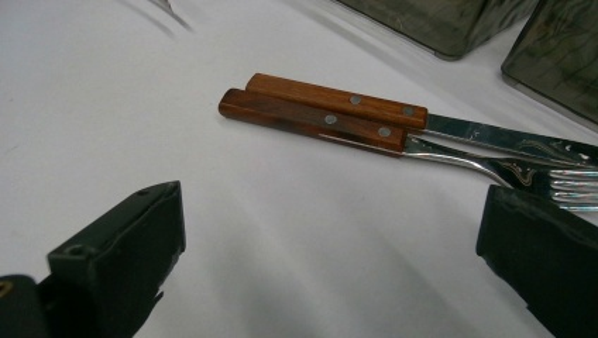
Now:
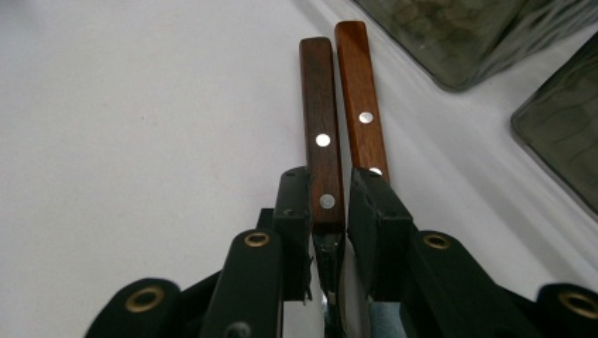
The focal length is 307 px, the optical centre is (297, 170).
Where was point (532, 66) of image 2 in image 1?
[504, 39]
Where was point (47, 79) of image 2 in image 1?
[122, 88]
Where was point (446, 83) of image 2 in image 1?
[446, 53]
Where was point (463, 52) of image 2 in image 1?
[456, 25]
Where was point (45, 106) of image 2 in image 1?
[125, 106]
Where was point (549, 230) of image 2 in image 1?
[553, 135]
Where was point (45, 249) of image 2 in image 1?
hidden
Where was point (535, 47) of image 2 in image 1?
[503, 24]
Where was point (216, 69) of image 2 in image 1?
[263, 66]
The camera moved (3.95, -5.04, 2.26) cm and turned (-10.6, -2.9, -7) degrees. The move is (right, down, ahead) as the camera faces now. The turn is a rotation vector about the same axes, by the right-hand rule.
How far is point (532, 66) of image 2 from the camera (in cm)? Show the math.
Match in image 1: (504, 39)
Lens distortion: small
Corrected for the turn = (504, 39) rotated by (10.6, 2.9, 7) degrees = (570, -9)
Parallax in y = -9 - 66 = -75 px
Pixels from centre = -9 - 170 = -179 px
Depth = (focal length * move down - pixels from centre * move ahead) / parallax = (307 * (-5.04) - (-179) * 2.26) / (-75) = (-1547.28 - (-404.54)) / (-75) = -1142.74 / (-75) = 15.2 cm
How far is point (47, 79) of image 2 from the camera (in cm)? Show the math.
Match in image 1: (122, 88)
Lens distortion: small
Corrected for the turn = (122, 88) rotated by (10.6, 2.9, 7) degrees = (145, 5)
Parallax in x = 145 - 47 = 98 px
Pixels from centre = 145 - 297 = -152 px
Depth = (focal length * move right - pixels from centre * move ahead) / parallax = (307 * 3.95 - (-152) * 2.26) / 98 = (1212.65 - (-343.52)) / 98 = 1556.17 / 98 = 15.9 cm
